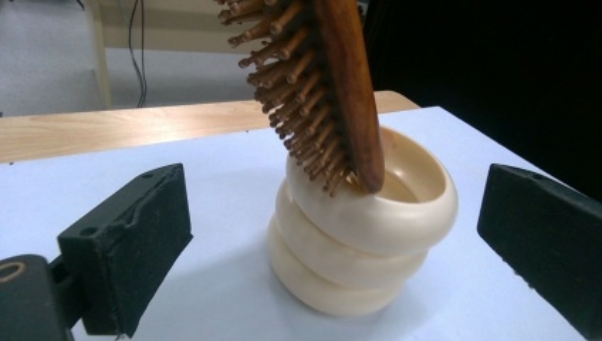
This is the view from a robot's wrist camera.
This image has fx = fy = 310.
the cream holder @ [362, 228] range from camera:
151 mm
the spot at [469, 198]/the spot at [438, 188] closer to camera:
the spot at [438, 188]
the spot at [544, 138] depth value:
916 mm
camera depth of the spot at [73, 151]:
285 mm
depth margin the spot at [446, 309] over the spot at [500, 240]:
146 mm
camera range to the spot at [484, 256]:
288 mm
